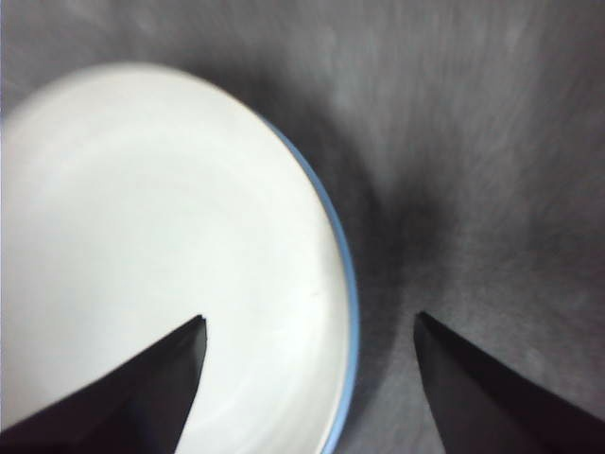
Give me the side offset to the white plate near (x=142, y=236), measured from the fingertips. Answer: From here, 8.3 centimetres to the left.
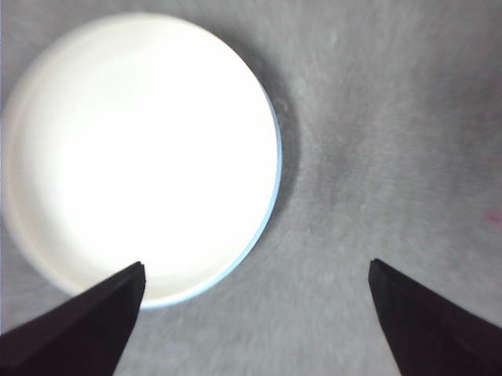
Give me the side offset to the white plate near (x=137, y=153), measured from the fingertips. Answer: From here, 9.3 centimetres to the left.
